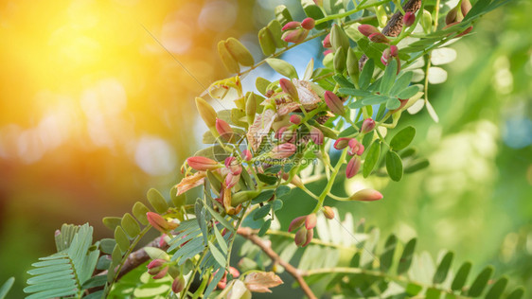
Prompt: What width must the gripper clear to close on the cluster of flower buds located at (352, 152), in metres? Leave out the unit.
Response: 0.010

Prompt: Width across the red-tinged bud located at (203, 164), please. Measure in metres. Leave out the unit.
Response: 0.005

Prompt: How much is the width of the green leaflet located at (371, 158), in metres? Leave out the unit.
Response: 0.005

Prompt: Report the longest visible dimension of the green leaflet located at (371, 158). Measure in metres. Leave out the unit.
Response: 0.016

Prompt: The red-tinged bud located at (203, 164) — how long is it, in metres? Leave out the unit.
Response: 0.011

